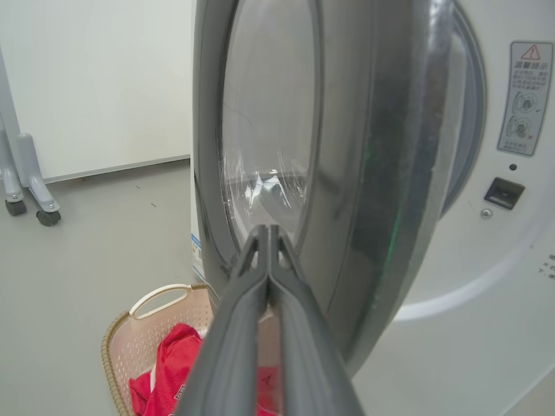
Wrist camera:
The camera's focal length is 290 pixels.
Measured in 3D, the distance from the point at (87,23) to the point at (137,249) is 0.680 meters.
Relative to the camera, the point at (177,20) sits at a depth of 0.989 meters.
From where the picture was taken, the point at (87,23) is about 0.805 meters away.
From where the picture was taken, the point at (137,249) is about 0.763 meters away.
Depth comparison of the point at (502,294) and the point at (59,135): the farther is the point at (59,135).
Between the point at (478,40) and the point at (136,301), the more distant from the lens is the point at (136,301).
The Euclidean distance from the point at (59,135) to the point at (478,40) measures 1.045 meters.
